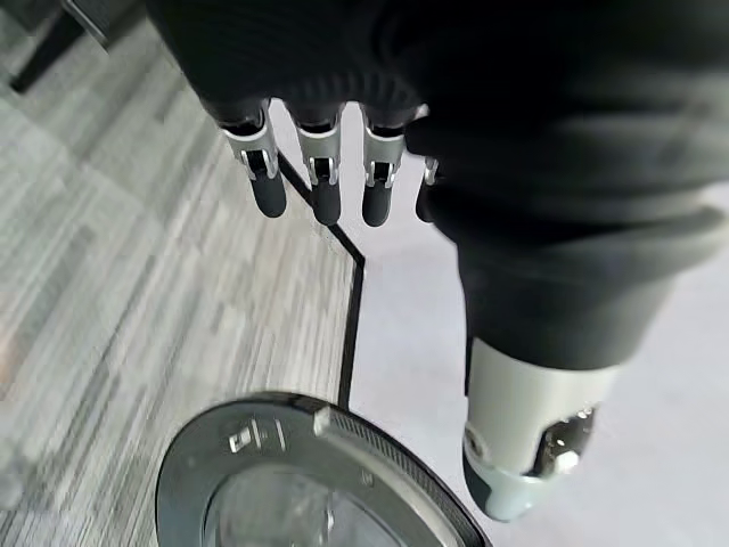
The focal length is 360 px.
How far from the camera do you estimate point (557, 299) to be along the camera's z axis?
6.3 cm

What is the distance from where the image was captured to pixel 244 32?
6.4cm

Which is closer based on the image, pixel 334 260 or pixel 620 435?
pixel 620 435

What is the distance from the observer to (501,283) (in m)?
0.068

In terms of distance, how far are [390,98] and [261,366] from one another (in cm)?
88.7

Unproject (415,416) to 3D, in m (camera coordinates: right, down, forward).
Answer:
(0.132, 0.376, 1.098)

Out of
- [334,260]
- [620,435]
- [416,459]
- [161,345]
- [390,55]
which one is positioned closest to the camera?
[390,55]

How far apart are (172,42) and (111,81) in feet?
2.652

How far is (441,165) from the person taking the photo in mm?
70

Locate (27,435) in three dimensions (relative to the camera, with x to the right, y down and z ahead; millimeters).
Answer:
(-459, 188, 470)

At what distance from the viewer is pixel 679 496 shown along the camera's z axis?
77.9 centimetres

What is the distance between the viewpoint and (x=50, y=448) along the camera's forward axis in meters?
0.490

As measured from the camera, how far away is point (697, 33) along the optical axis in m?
0.037

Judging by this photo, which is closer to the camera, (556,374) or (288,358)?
(556,374)

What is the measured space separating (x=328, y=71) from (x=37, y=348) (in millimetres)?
636

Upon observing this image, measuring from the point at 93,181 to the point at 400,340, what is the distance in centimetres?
92.6

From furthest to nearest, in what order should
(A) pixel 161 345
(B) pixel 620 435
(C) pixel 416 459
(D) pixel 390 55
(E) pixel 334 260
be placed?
(E) pixel 334 260, (B) pixel 620 435, (A) pixel 161 345, (C) pixel 416 459, (D) pixel 390 55

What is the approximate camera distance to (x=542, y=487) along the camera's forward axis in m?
0.132

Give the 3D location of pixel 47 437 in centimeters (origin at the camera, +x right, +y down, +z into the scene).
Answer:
(-44.8, 19.6, 48.9)

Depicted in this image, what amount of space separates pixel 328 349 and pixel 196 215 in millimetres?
576

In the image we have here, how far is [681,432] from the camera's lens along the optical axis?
0.832 metres

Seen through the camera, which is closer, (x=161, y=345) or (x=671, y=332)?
(x=161, y=345)

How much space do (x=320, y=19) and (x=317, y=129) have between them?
0.070 meters
